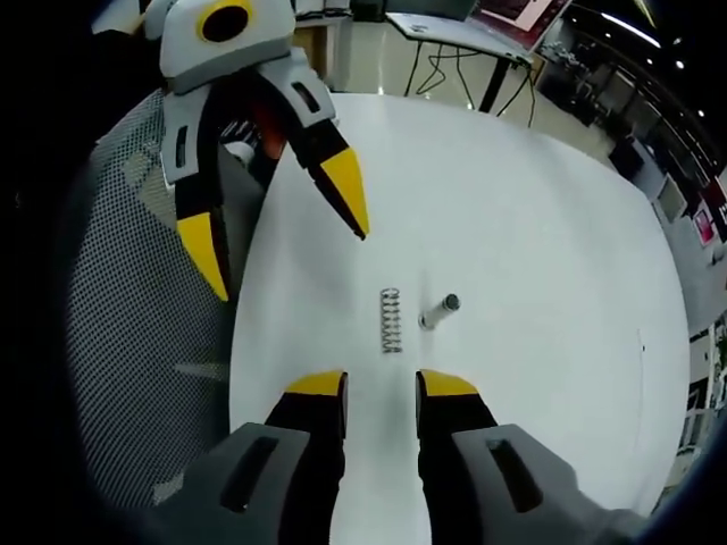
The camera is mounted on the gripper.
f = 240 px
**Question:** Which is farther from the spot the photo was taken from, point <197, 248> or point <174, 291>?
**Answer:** point <174, 291>

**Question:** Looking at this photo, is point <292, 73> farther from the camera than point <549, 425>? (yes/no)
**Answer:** no

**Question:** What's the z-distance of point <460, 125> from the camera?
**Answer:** 34.0 cm

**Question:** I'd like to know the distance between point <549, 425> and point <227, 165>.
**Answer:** 42.1 cm

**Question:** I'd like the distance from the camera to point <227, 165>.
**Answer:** 19.5 cm

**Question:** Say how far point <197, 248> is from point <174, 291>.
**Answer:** 11.2 cm

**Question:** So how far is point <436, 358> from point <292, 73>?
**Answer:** 22.3 cm

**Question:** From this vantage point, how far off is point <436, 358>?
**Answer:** 18.5 cm

